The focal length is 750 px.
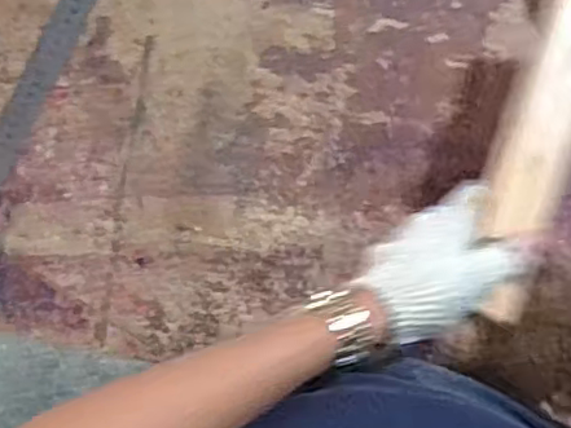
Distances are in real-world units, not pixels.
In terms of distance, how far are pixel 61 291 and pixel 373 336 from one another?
0.276 meters

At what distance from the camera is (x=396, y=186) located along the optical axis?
622mm

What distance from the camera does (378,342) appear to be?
0.478 metres

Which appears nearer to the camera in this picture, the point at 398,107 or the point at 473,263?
the point at 473,263

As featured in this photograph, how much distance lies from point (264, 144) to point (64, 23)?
0.191 metres

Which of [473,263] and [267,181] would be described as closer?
[473,263]

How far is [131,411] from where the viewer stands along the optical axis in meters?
0.431

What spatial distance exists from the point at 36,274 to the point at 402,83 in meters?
0.333

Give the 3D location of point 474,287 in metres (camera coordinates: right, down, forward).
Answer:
(0.119, 0.049, 0.503)

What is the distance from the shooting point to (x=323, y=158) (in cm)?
62.1

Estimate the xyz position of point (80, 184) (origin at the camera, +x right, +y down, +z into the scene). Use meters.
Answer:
(-0.170, -0.025, 0.614)

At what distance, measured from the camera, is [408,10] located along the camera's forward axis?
0.623 m

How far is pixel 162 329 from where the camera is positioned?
0.614 m

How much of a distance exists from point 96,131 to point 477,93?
0.303 m

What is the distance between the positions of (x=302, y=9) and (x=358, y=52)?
0.056 m

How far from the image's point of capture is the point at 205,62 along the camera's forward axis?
0.618m

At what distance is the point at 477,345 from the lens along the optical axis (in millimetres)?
620

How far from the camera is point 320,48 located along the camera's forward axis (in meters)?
0.620

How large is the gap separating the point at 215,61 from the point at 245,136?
0.065m

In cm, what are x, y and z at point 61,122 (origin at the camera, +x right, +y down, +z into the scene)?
(-18.6, -7.6, 61.3)
